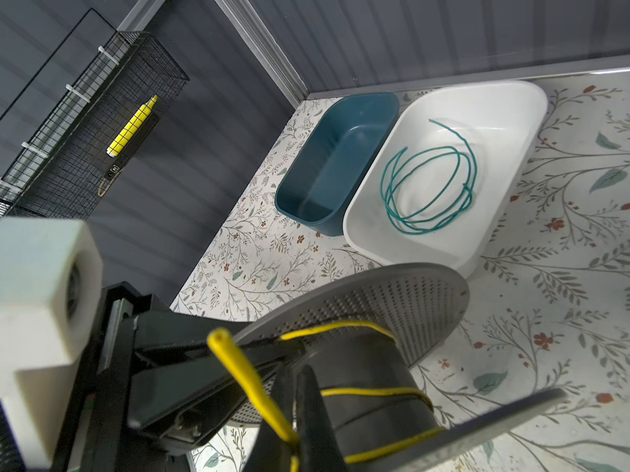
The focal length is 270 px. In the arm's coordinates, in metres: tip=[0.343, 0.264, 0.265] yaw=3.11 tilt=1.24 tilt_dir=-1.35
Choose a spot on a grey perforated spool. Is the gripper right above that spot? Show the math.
Grey perforated spool: pixel (411, 299)
Going straight down, the gripper lands at: (365, 404)
Gap right in the picture ≈ 0.036 m
Gap up in the picture ≈ 0.047 m
Picture right, in the arm's axes = (cos(yaw), sin(yaw)) = (cos(3.11), sin(3.11)) = (-1.000, 0.032)
Picture up, in the arm's axes = (-sin(yaw), cos(yaw)) = (-0.032, -1.000)
Move = gap right × picture right + gap up × picture up = 0.036 × (-1.000, 0.032) + 0.047 × (-0.032, -1.000) = (-0.038, -0.046) m
New position = tip + move = (0.343, 0.264) + (-0.038, -0.046) = (0.305, 0.218) m
Length of the move = √((-0.038)² + (-0.046)²) = 0.060 m
Lined up (within 0.02 m)? 0.060 ≥ 0.02, so no
